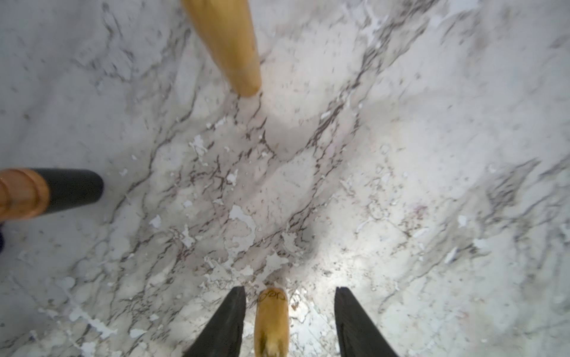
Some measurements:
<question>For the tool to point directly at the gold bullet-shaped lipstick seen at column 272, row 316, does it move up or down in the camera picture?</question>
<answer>down</answer>
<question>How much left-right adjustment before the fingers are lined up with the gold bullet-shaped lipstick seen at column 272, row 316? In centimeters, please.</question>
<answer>left by 0.8</answer>
